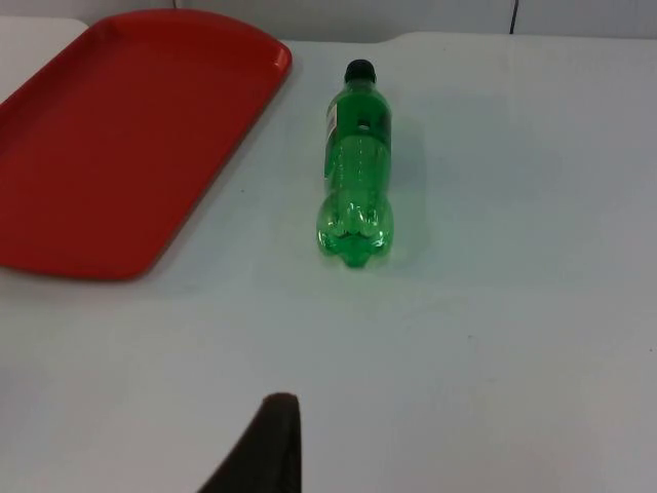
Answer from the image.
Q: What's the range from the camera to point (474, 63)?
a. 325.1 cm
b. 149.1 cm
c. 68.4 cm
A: c. 68.4 cm
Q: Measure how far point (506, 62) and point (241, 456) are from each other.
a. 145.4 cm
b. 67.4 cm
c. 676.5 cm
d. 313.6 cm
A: b. 67.4 cm
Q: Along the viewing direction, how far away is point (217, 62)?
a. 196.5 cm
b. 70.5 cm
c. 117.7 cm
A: b. 70.5 cm
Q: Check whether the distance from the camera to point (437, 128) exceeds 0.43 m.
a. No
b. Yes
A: b. Yes
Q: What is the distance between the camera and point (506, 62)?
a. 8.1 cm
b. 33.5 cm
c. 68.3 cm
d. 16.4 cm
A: c. 68.3 cm
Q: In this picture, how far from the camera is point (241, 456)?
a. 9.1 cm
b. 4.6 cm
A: a. 9.1 cm
